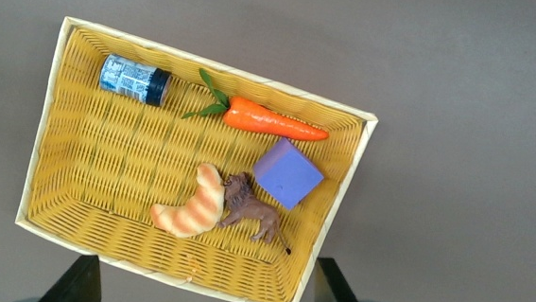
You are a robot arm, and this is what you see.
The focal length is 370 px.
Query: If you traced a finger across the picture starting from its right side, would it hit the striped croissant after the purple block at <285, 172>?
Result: Yes.
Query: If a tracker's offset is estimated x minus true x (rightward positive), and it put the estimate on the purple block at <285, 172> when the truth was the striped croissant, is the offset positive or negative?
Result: Positive.
